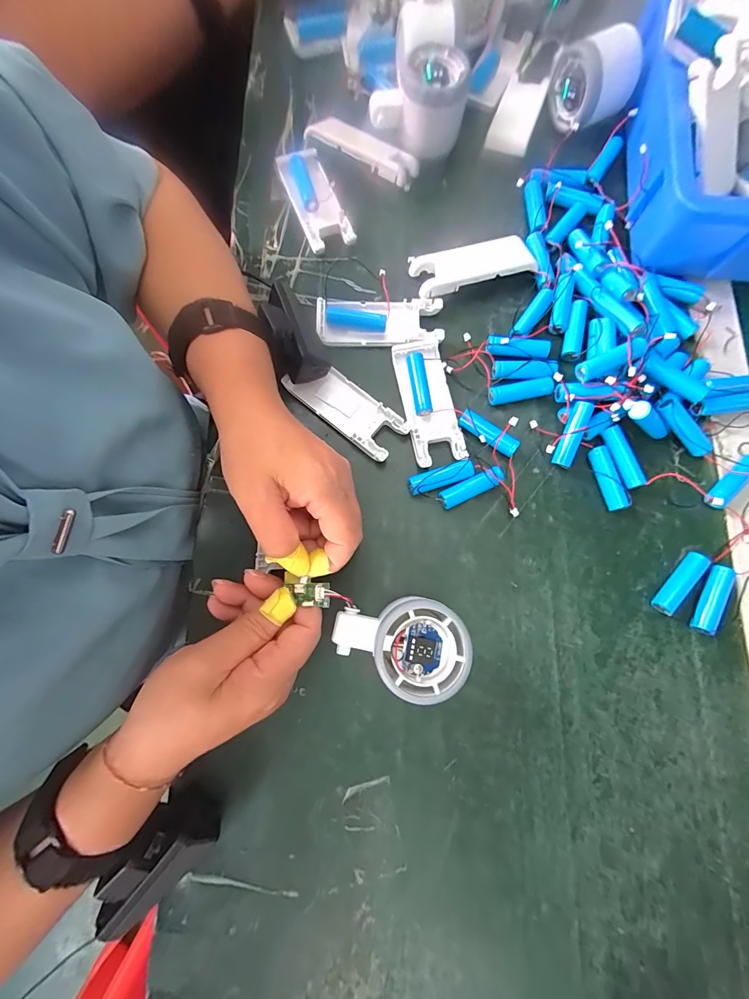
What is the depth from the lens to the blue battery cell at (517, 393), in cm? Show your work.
Edges: (487, 397), (555, 384)
Physical size across the line of sight ≈ 5.6 cm
Apparent size = √((555 − 487)² + (397 − 384)²) = 69 px
Focal length ≈ 370 px
Depth = focal length × physical size / apparent size = 370 × 5.6 / 69 = 30.0 cm
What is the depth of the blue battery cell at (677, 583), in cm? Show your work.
Edges: (703, 554), (659, 612)
Physical size across the line of sight ≈ 5.4 cm
Apparent size = √((703 − 659)² + (612 − 554)²) = 73 px
Depth = focal length × physical size / apparent size = 370 × 5.4 / 73 = 27.4 cm
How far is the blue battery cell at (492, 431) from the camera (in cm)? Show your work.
Edges: (459, 415), (517, 450)
Physical size across the line of sight ≈ 5.3 cm
Apparent size = √((517 − 459)² + (450 − 415)²) = 68 px
Depth = focal length × physical size / apparent size = 370 × 5.3 / 68 = 28.8 cm
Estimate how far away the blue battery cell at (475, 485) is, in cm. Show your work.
Edges: (441, 502), (503, 472)
Physical size across the line of sight ≈ 5.3 cm
Apparent size = √((503 − 441)² + (502 − 472)²) = 69 px
Depth = focal length × physical size / apparent size = 370 × 5.3 / 69 = 28.4 cm
